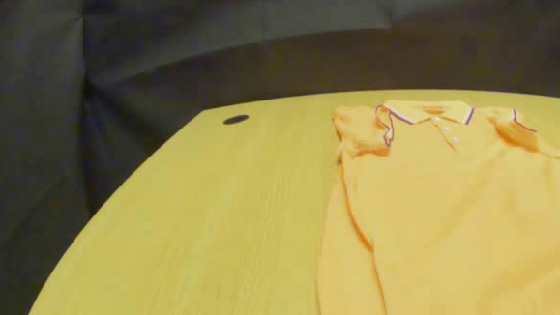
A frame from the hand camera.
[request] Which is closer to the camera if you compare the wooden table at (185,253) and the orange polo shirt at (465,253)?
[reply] The orange polo shirt
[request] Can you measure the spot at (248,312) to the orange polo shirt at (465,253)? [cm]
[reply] 19 centimetres
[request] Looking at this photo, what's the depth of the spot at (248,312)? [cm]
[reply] 21 centimetres
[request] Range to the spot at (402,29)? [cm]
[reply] 67 centimetres
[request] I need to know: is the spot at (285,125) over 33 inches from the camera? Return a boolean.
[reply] False
